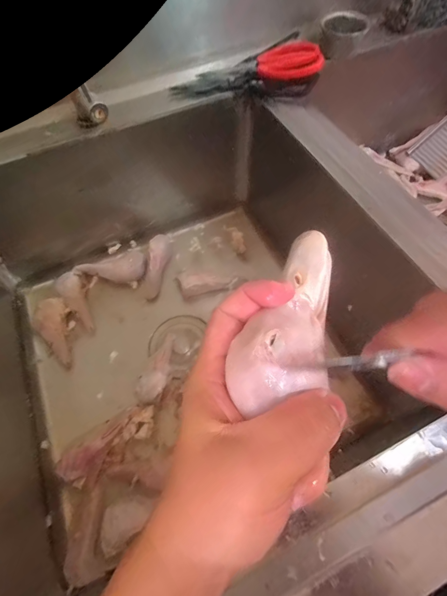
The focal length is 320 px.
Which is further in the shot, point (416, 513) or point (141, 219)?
point (141, 219)

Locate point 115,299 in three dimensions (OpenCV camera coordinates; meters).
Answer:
(-0.195, 0.002, 0.578)

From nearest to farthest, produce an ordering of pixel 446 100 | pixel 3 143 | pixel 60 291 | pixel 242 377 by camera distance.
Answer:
pixel 242 377 < pixel 3 143 < pixel 60 291 < pixel 446 100

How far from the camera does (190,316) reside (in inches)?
22.64

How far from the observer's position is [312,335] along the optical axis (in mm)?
168

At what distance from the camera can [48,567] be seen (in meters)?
0.376

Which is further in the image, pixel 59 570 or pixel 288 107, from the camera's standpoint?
pixel 288 107

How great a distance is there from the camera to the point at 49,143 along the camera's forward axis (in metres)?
0.452

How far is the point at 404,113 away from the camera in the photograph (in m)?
0.767

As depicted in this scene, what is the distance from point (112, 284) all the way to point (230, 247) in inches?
9.14

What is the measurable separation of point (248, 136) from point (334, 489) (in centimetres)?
52.6

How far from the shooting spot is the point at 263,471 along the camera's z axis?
0.408 ft

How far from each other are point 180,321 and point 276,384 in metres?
0.429

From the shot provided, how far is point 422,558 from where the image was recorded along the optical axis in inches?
8.18

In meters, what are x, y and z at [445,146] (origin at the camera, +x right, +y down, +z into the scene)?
(0.491, -0.334, 0.705)

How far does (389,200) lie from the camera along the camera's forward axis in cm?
36.6

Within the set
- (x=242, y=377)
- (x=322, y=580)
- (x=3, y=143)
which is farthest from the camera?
(x=3, y=143)

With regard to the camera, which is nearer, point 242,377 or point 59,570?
point 242,377

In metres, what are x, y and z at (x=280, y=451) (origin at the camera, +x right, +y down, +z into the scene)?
(0.023, 0.061, 0.127)

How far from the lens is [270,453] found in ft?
0.416

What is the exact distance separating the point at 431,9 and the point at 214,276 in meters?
0.573

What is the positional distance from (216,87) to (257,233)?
10.26 inches

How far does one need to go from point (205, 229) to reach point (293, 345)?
0.517 metres
